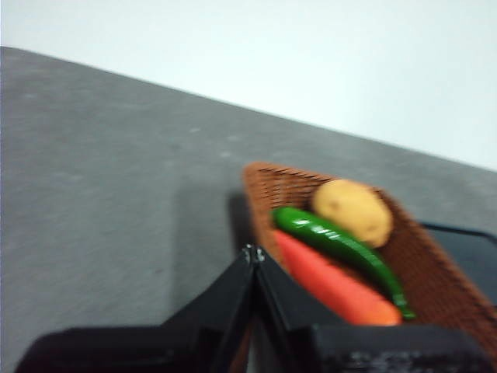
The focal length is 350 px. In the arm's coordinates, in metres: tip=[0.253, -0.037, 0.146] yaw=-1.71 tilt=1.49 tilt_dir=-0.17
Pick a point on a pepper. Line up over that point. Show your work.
Pepper: pixel (342, 249)
Going straight down, the gripper lands: below the image
Gap right in the image ≈ 0.123 m
Gap up in the image ≈ 0.187 m
Image right, in the arm's axes = (cos(yaw), sin(yaw)) = (cos(-1.71), sin(-1.71)) = (-0.139, -0.990)
Image up, in the arm's axes = (-sin(yaw), cos(yaw)) = (0.990, -0.139)
Move = gap right * image right + gap up * image up = 0.123 * (-0.139, -0.990) + 0.187 * (0.990, -0.139) = (0.168, -0.148) m
Goal = tip + move = (0.253, -0.037) + (0.168, -0.148) = (0.421, -0.185) m
Distance to move = sqrt(0.168^2 + (-0.148)^2) = 0.224 m
Lined up to begin with (within 0.02 m)? 0.224 >= 0.02, so no
